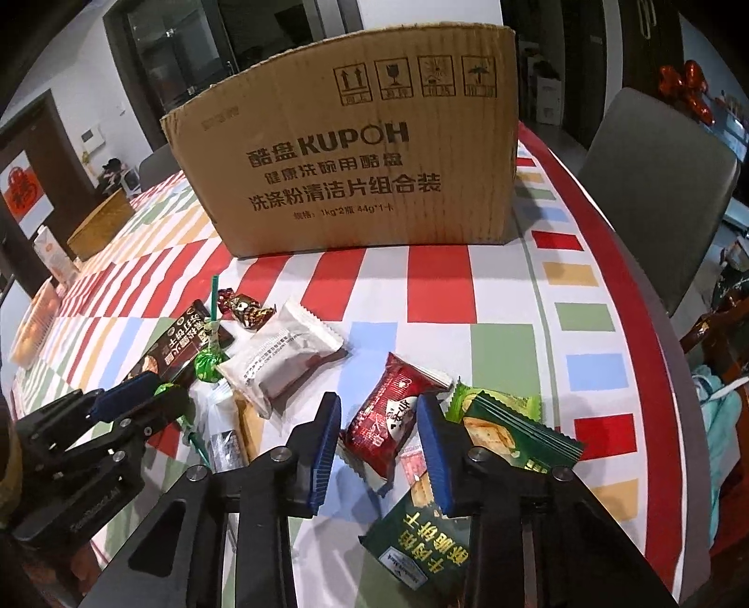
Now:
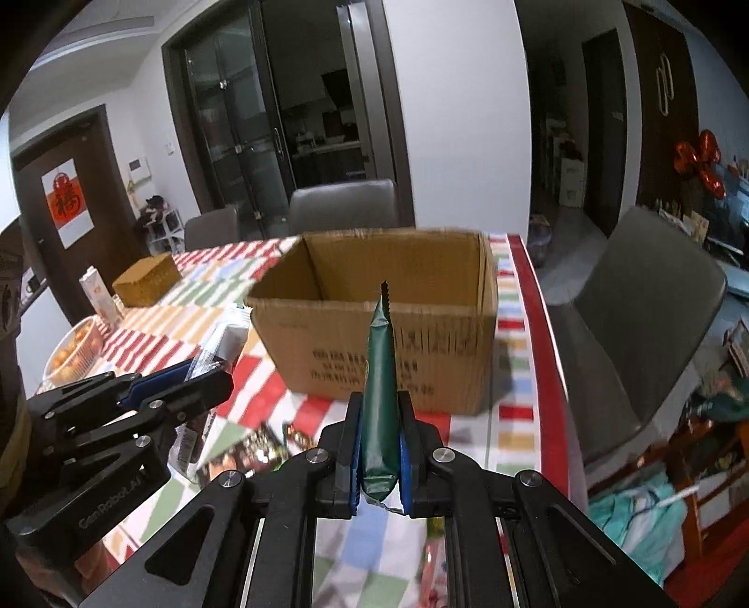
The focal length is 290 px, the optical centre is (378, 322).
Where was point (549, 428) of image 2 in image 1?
[606, 260]
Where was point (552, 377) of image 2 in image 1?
[587, 209]
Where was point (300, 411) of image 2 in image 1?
[247, 277]
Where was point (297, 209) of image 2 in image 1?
hidden
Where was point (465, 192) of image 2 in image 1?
hidden
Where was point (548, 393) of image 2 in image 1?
[590, 225]
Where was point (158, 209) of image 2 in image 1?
[116, 171]
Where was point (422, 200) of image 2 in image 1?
hidden
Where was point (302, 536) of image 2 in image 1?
on the gripper
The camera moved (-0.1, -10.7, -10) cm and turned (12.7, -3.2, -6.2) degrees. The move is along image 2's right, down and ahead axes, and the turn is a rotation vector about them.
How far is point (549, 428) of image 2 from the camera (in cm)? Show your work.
Match in image 1: (606, 260)
Lens distortion: too large to triangulate
Depth by eye ≈ 26.0 cm
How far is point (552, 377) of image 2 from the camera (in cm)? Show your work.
Match in image 1: (587, 209)
Lens distortion: too large to triangulate
Depth by eye ≈ 31.0 cm
